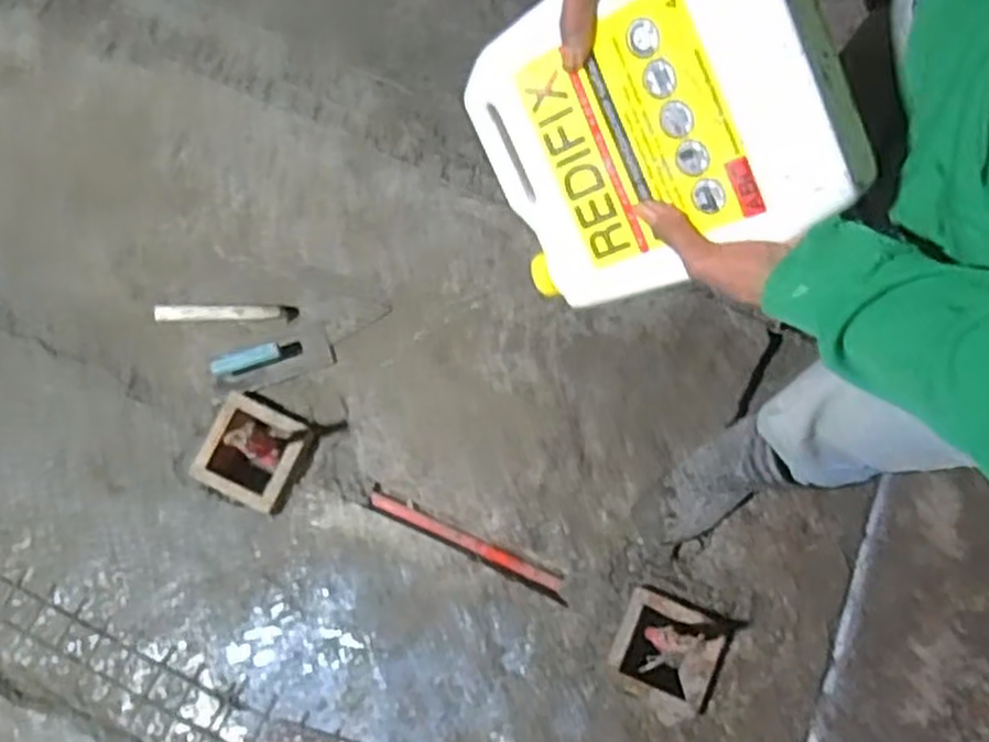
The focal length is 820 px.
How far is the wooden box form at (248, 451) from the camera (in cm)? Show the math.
Edge pixels: (277, 409), (230, 500)
Physical span ≈ 17.1 cm
Apparent span = √((277 − 230)² + (500 − 409)²) = 102 px
Distance from the camera = focal length × physical span / apparent span = 820 × 17.1 / 102 = 137.5 cm
